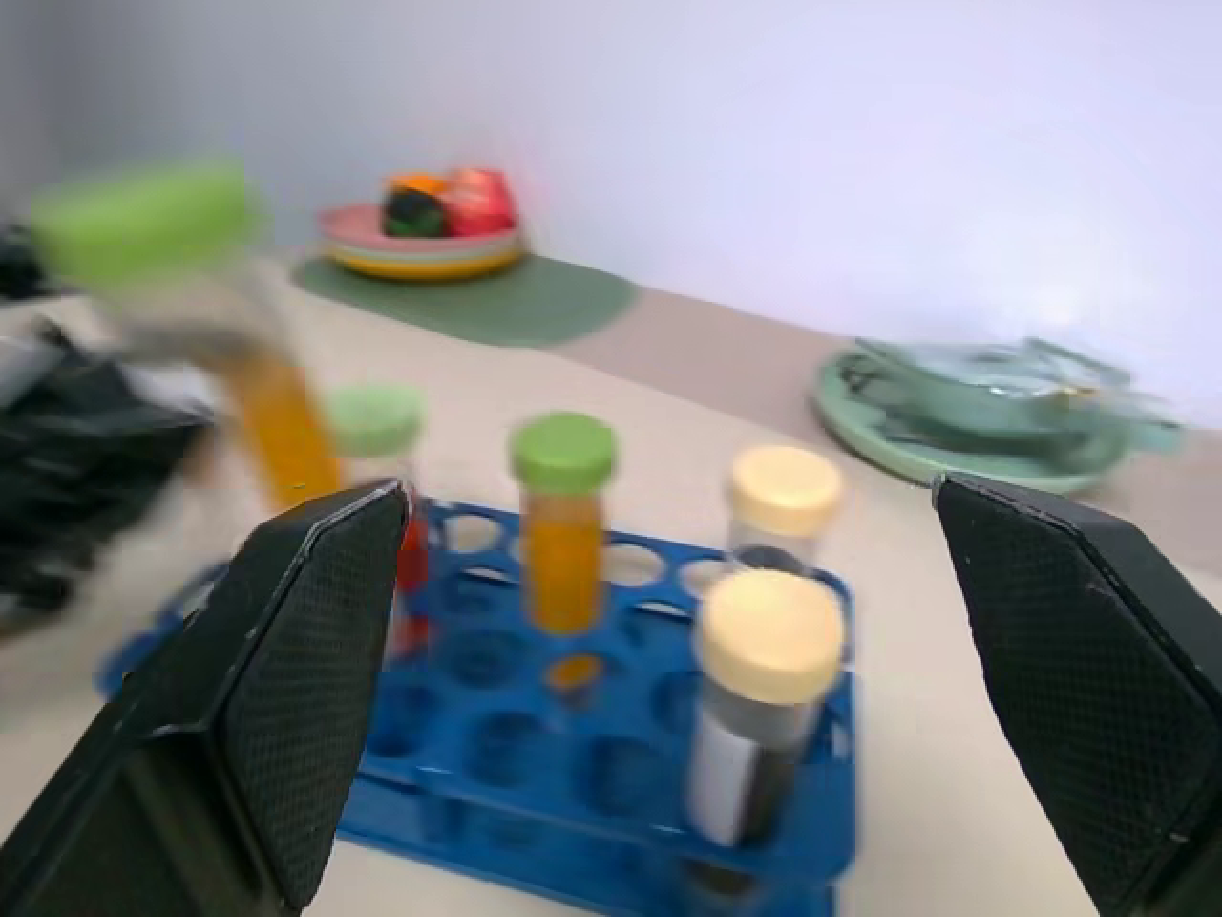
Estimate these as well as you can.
[request] Across, is the green cap seen at <562, 453> bigger than 0.059 m? Format: JSON
[reply] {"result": false}
[request] please estimate depth for the blue rack seen at <499, 782>
Use m. Round it. Format: JSON
[reply] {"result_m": 0.22}
[request] distance from camera to the green cap seen at <562, 453> in m? Round it. Format: JSON
[reply] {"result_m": 0.23}
